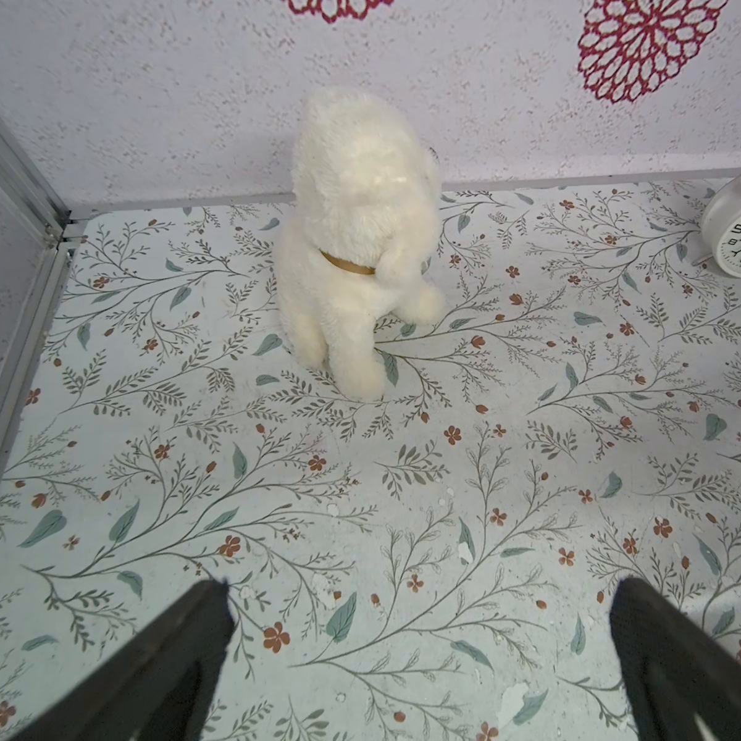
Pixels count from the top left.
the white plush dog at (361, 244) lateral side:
left
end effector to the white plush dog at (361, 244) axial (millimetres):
229
